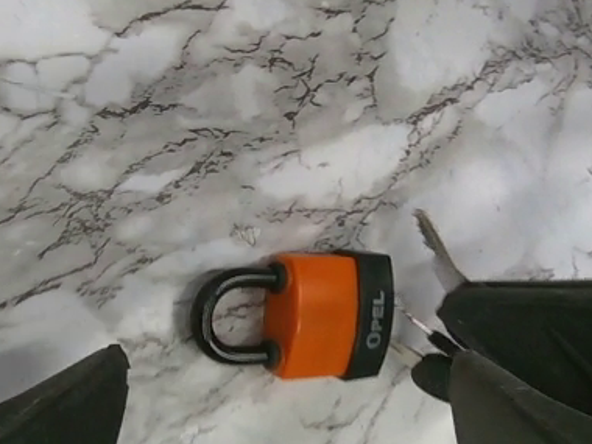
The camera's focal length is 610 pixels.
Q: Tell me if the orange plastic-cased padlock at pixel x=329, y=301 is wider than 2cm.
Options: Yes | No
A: Yes
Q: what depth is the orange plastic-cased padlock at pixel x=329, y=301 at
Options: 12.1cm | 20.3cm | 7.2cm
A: 20.3cm
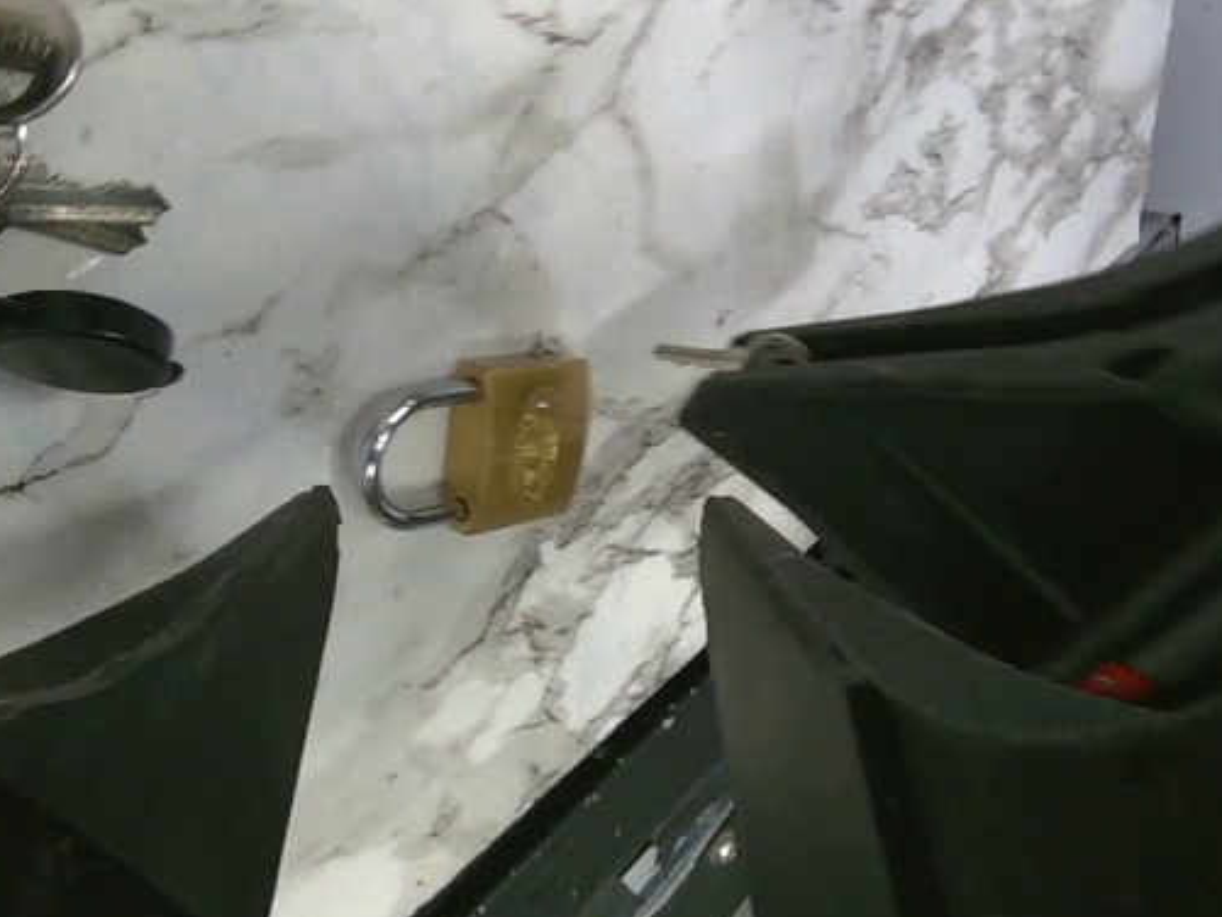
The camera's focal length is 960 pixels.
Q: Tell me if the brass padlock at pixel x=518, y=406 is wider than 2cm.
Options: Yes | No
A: Yes
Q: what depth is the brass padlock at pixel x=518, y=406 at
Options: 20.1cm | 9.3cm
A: 20.1cm
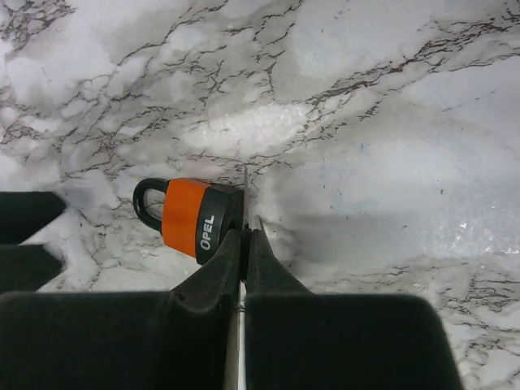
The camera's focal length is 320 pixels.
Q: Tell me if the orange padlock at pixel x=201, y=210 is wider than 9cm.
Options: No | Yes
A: No
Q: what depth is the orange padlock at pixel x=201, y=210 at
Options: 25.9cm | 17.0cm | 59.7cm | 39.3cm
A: 17.0cm
